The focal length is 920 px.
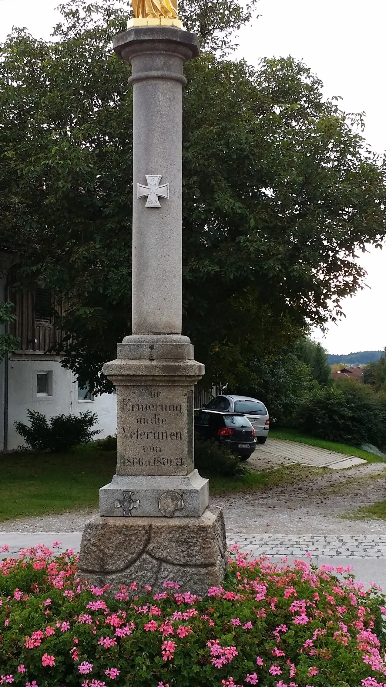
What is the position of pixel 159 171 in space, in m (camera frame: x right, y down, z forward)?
(-0.24, -1.22, 6.54)

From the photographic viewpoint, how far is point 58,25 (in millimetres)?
19950

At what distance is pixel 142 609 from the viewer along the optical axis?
18.0ft

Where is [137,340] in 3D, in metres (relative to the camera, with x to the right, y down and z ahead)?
(-0.38, -0.02, 6.31)

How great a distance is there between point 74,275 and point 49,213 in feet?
5.26

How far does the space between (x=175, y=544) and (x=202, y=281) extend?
39.2 ft

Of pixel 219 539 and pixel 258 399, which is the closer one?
pixel 219 539

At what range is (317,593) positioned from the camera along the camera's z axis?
6167 mm

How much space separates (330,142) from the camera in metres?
19.0

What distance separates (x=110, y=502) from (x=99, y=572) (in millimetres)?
463

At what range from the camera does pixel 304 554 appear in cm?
1176

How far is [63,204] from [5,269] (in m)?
5.88

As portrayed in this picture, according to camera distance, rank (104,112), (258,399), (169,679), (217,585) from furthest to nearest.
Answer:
(258,399) → (104,112) → (217,585) → (169,679)

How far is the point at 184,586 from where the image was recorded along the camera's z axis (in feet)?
19.5

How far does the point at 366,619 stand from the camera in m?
5.95

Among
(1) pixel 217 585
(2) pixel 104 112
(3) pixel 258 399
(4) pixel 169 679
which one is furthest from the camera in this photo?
(3) pixel 258 399

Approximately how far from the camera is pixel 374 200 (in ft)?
62.6

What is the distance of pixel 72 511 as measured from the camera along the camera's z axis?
16.4 meters

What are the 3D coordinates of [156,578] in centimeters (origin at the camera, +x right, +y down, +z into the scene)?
(-24, 153, 597)

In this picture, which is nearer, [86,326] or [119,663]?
[119,663]

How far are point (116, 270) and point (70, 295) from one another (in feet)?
5.76

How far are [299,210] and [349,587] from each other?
12.5 meters

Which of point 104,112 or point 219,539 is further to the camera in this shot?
point 104,112
